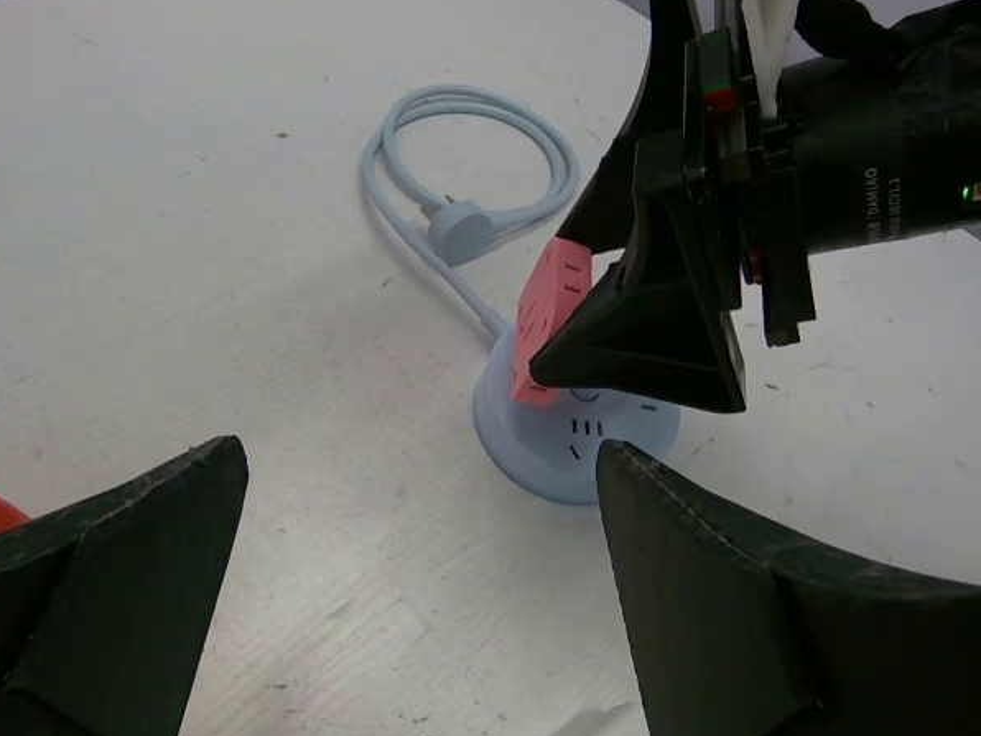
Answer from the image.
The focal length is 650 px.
Euclidean distance, fingertips → the plug near (460,226)? (Unit: meters) A rough figure will do. Format: JSON
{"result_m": 0.24}
